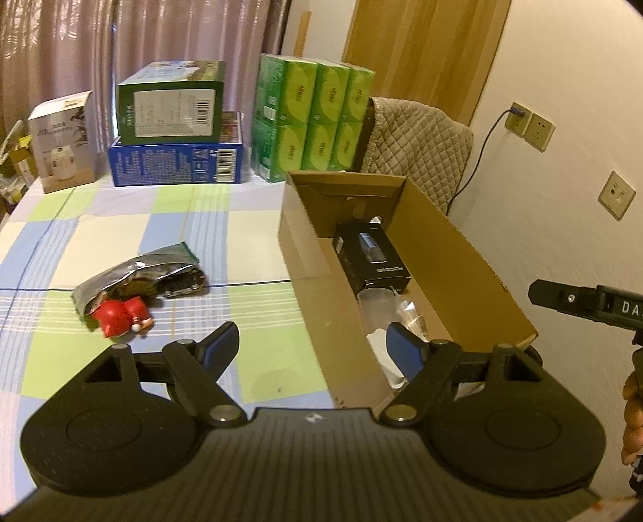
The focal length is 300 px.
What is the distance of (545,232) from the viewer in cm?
65.0

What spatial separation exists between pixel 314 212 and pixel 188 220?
222 millimetres

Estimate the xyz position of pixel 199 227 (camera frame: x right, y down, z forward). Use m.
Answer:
(-0.195, -0.047, 0.486)

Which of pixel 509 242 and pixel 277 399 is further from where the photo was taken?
pixel 509 242

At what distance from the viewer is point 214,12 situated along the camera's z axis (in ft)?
3.32

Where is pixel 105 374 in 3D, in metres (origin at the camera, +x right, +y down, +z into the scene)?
(-0.065, 0.037, 0.071)

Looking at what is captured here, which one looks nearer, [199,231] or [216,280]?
[216,280]

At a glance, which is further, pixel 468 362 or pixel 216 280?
pixel 216 280

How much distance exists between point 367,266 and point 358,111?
1.351ft

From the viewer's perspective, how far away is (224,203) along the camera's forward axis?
1.803 feet

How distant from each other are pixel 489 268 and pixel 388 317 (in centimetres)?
15.1

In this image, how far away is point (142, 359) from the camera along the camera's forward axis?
0.08m

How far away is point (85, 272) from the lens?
361mm

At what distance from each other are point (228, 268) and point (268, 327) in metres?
0.12

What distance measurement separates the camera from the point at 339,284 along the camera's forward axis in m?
0.45

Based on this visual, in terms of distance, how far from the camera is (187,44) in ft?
3.62

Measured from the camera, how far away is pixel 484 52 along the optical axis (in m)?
0.67

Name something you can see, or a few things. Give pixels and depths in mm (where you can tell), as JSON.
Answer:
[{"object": "red toy", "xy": [121, 317], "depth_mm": 297}, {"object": "open cardboard box", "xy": [474, 257], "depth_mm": 362}, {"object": "black carton", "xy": [372, 257], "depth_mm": 444}, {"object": "foil bag", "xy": [133, 273], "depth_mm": 325}, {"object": "clear cup", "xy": [376, 305]}]
